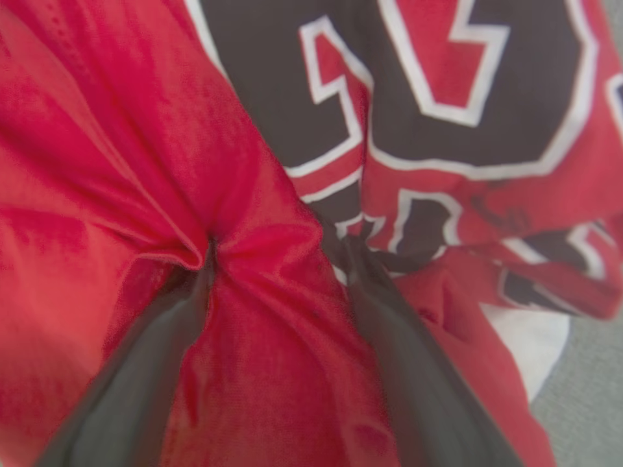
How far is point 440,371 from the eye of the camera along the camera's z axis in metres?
0.061

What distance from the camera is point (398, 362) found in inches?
2.57

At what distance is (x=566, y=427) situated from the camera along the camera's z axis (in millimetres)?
124

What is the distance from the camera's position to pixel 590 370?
0.402ft

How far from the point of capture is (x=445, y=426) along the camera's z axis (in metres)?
0.056
